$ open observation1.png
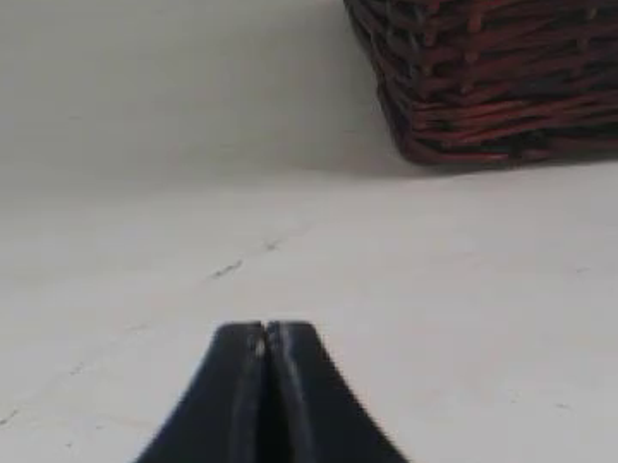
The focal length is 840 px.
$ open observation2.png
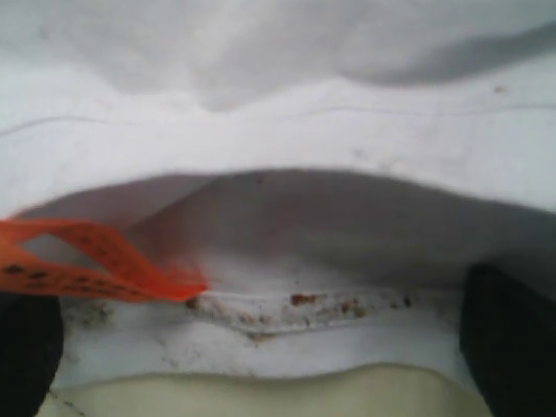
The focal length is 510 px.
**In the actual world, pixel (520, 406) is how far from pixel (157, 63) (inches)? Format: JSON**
{"value_in": 3.7}

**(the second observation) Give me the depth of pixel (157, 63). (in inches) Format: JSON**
{"value_in": 3.9}

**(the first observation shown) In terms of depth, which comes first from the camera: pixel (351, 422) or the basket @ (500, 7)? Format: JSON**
{"value": "pixel (351, 422)"}

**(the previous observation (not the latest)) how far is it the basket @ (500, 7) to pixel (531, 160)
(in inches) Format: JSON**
{"value_in": 3.6}

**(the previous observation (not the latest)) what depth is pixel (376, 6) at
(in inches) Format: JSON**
{"value_in": 18.1}

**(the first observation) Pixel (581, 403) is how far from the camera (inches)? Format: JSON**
{"value_in": 12.7}

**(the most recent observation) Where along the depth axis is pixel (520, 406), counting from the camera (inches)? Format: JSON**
{"value_in": 4.0}

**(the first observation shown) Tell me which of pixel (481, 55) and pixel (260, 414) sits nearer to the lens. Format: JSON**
{"value": "pixel (260, 414)"}

